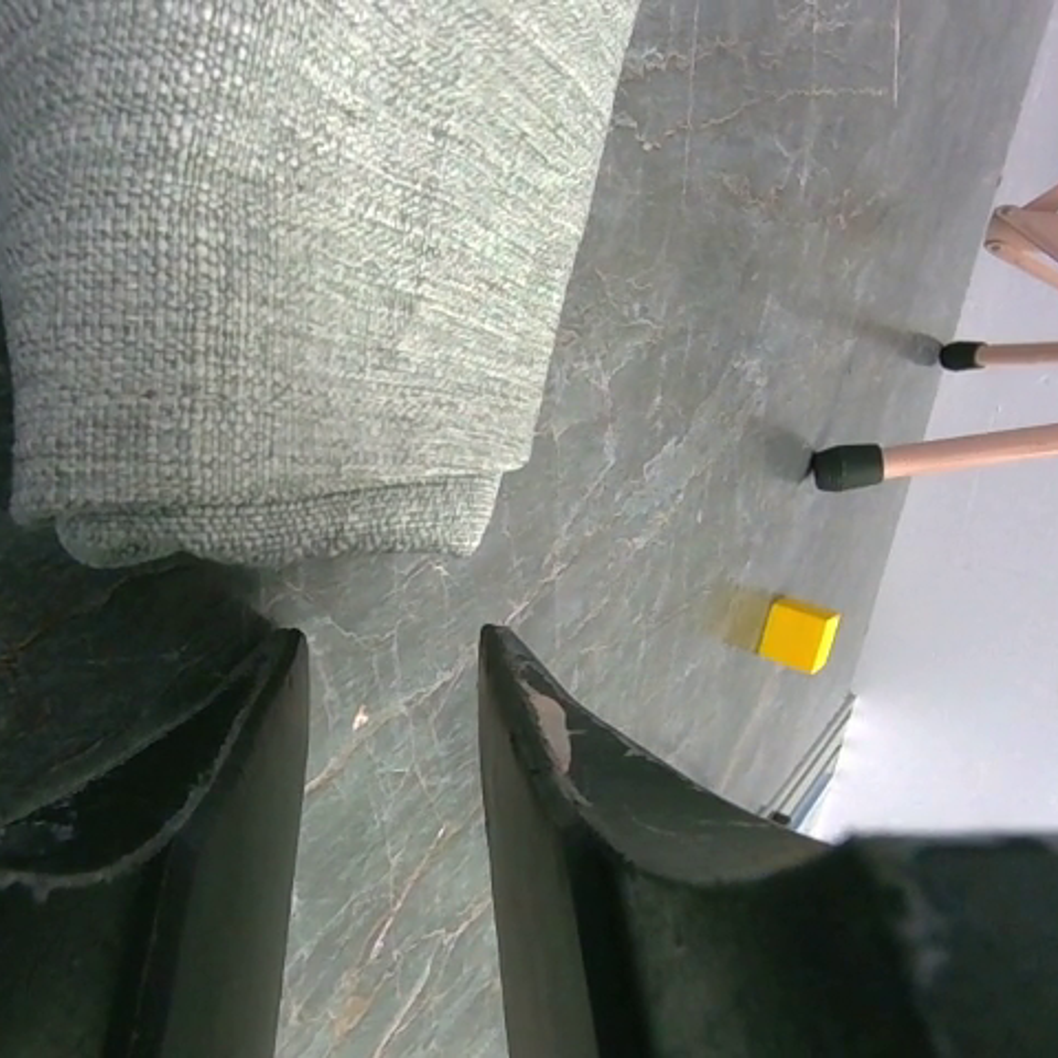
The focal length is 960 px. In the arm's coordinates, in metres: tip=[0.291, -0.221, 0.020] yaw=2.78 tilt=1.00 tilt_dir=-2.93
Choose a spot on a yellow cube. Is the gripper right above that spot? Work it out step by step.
Yellow cube: pixel (796, 633)
Going straight down, the gripper lands at: (319, 624)
Offset right in the image ≈ 0.296 m
Offset up in the image ≈ -0.133 m
Image right, in the arm's axes = (cos(yaw), sin(yaw)) = (cos(2.78), sin(2.78)) = (-0.935, 0.354)
Image up, in the arm's axes = (-sin(yaw), cos(yaw)) = (-0.354, -0.935)
Move = offset right · image right + offset up · image up = 0.296 · (-0.935, 0.354) + (-0.133) · (-0.354, -0.935) = (-0.230, 0.229) m
New position = tip + move = (0.291, -0.221) + (-0.230, 0.229) = (0.061, 0.008) m
Length of the move = √((-0.230)² + 0.229²) = 0.325 m
Lined up (within 0.02 m)? 0.325 ≥ 0.02, so no
